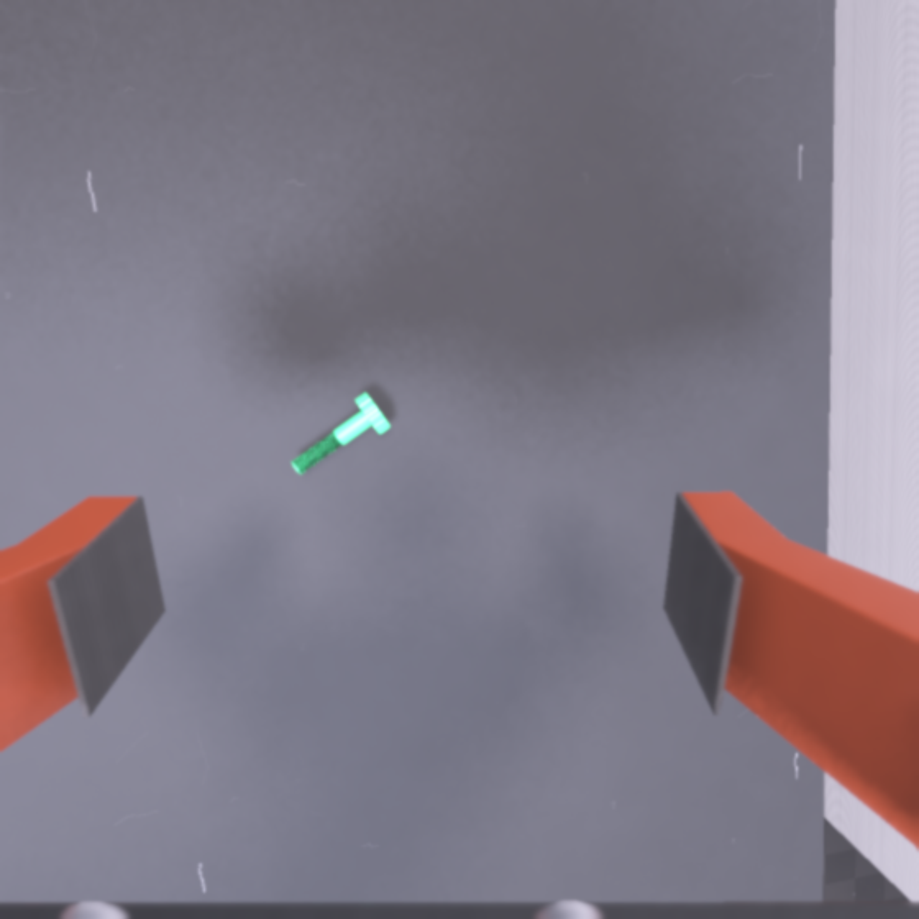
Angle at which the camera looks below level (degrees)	77
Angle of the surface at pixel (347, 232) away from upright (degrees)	90
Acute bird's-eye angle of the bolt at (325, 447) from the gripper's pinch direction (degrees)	34
